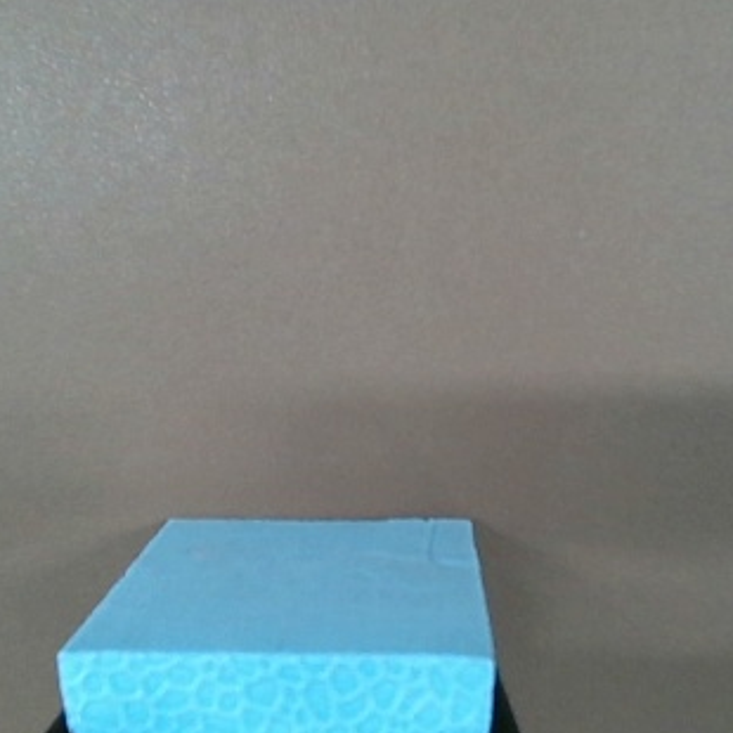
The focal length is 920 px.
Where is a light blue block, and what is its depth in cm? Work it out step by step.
Pixel: (280, 679)
Opposite edges: (72, 729), (488, 729)
Size in the image = 488 - 72 = 416 px
Actual size: about 5.8 cm
Distance from the camera = focal length * actual size / size in the image = 920 * 5.8 / 416 = 12.8 cm
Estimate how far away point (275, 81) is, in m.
0.17
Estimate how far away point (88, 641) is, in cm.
12.6
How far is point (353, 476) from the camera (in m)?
0.18
